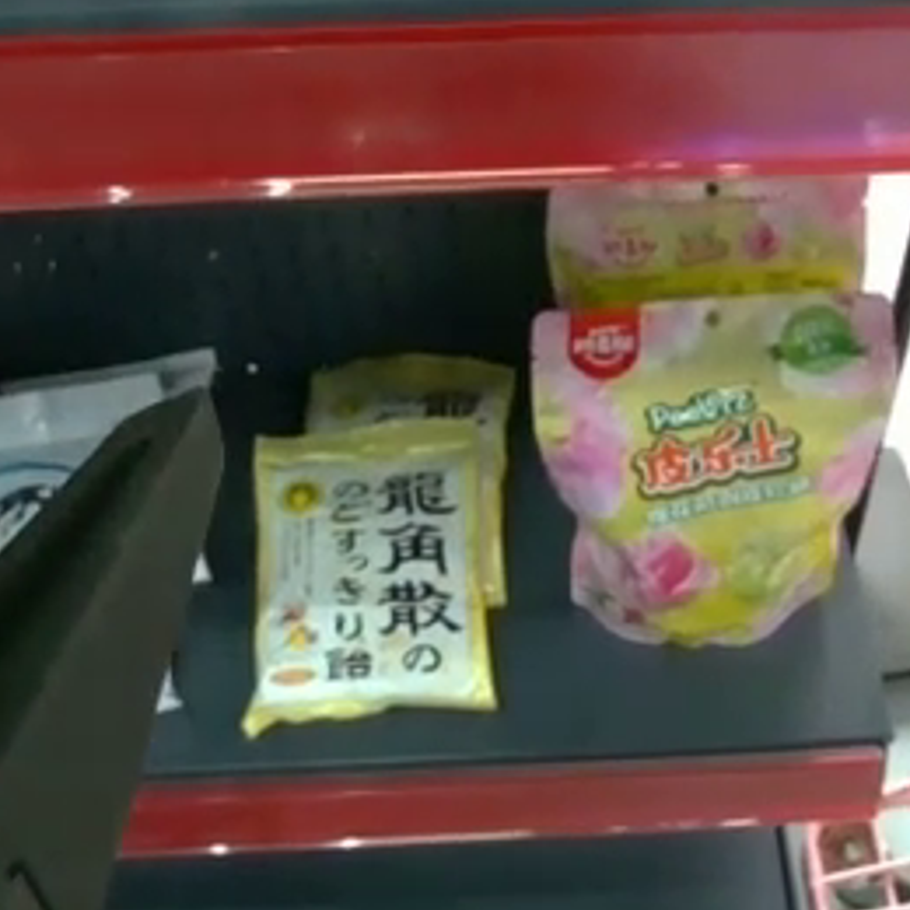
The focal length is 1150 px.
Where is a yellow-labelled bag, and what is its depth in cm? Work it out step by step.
Position in the image: (372, 596)
Endpoints: (258, 583), (478, 569)
Size in the image = √((478 − 258)² + (583 − 569)²) = 220 px
Physical size ≈ 12.3 cm
Distance = focal length × physical size ÷ size in the image = 1150 × 12.3 ÷ 220 = 64.3 cm
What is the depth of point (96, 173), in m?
0.281
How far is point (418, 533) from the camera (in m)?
0.656
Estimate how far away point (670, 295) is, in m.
0.614
